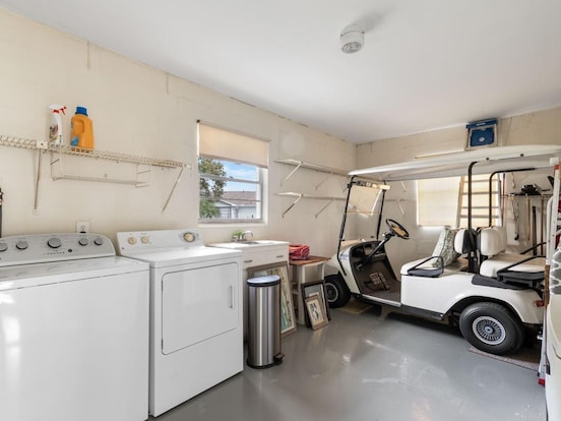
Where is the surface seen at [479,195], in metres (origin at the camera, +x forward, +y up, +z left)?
(4.07, 0.20, -2.71)

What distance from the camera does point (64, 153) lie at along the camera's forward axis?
2.09 m

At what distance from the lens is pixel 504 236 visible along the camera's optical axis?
2.94 m

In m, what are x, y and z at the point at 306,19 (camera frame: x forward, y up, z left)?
(1.99, 1.28, -0.17)

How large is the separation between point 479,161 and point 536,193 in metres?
1.41

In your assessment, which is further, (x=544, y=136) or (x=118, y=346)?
(x=544, y=136)

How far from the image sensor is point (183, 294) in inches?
78.3

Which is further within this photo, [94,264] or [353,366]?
[353,366]

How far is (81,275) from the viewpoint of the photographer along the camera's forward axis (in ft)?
5.21

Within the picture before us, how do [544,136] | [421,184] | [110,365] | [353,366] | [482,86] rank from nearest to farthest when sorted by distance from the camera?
[110,365] < [353,366] < [482,86] < [544,136] < [421,184]

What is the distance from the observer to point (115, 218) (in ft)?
7.79

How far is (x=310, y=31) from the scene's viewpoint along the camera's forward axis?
6.93ft

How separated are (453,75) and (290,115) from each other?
6.08 ft

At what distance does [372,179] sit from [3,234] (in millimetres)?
3750

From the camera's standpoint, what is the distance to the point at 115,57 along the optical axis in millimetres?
2387

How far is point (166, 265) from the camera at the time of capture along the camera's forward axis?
1.92 meters

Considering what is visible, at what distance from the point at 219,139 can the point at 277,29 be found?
1340mm

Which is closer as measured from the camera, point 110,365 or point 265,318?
point 110,365

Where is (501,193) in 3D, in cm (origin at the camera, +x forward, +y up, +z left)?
(381, 21, -282)

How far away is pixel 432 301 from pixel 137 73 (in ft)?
11.5

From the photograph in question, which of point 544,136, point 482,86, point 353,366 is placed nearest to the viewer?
point 353,366

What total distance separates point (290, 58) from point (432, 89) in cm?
160

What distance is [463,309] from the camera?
287 cm
